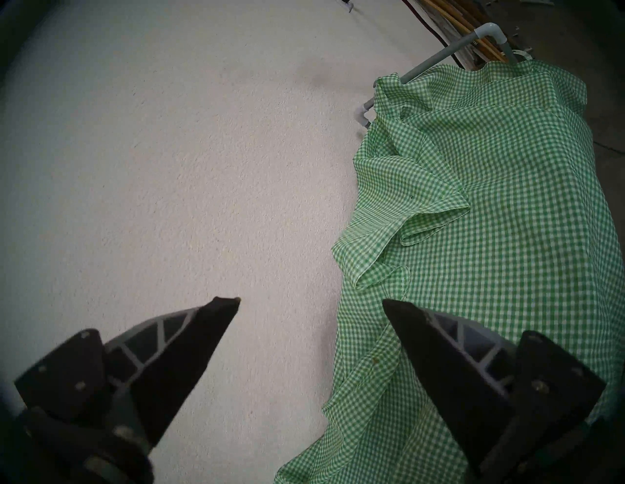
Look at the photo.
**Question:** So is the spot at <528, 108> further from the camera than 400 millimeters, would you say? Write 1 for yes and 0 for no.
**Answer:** 0

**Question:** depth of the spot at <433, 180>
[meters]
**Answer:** Approx. 0.274 meters.

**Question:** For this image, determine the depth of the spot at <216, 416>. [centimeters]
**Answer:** Approx. 26.7 centimeters.

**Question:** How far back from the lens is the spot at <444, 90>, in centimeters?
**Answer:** Approx. 32.5 centimeters.

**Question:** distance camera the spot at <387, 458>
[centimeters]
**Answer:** Approx. 21.4 centimeters.

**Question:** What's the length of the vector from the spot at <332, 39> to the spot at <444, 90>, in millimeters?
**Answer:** Approx. 336 millimeters.

